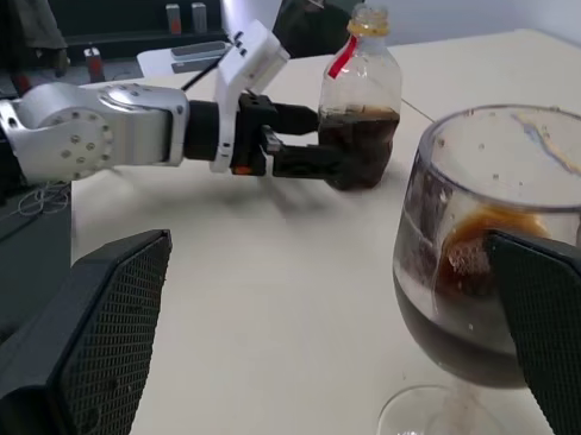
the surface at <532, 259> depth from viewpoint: 87mm
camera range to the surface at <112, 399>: 70mm
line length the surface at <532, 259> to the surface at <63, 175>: 314mm
